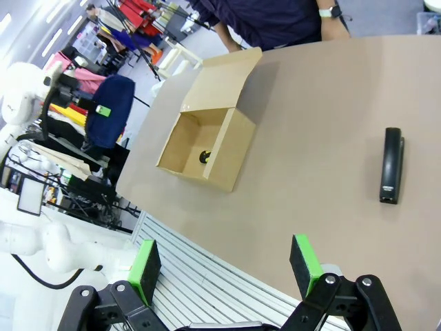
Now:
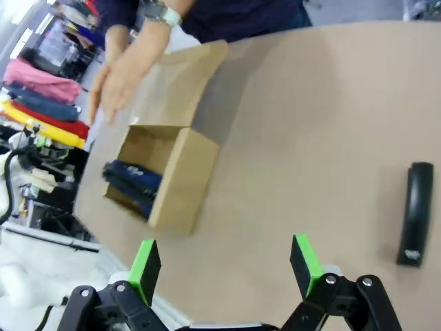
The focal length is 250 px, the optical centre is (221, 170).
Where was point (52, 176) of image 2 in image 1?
[87, 165]
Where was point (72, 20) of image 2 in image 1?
[106, 23]
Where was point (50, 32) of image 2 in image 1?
[82, 34]
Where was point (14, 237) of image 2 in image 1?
[53, 211]
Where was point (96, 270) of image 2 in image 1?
[130, 244]
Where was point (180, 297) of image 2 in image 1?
[217, 242]
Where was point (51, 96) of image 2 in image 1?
[90, 91]
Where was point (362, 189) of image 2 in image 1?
[355, 151]
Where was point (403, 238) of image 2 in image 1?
[381, 178]
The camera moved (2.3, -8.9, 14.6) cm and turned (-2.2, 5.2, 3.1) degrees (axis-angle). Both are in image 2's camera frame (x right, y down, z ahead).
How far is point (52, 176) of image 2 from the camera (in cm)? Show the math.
Match in image 1: (87, 165)
Lens distortion: too large to triangulate
Estimated depth ≈ 165.7 cm
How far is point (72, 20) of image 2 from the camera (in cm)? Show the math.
Match in image 1: (106, 23)
Lens distortion: too large to triangulate
Estimated depth ≈ 300.4 cm
